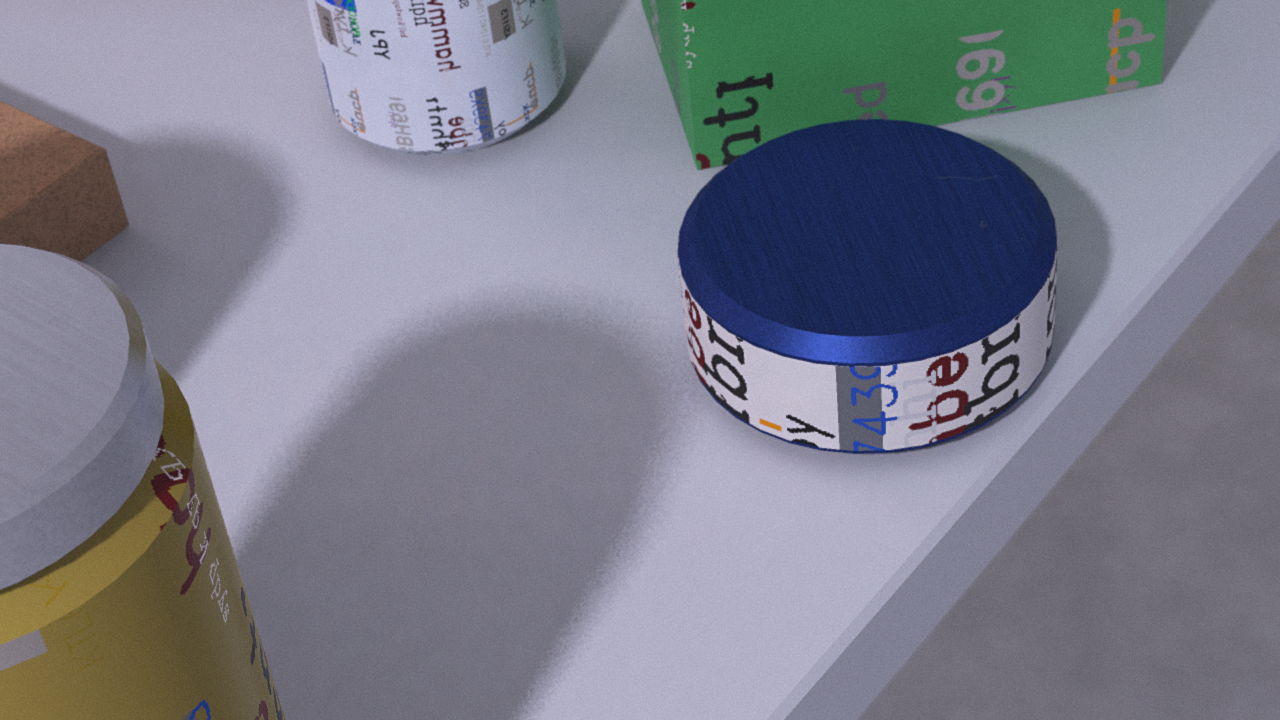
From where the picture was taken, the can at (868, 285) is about 50.2 centimeters away.
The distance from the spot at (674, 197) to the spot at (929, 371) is 11.7 centimeters.
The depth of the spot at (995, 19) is 57.9 centimeters.
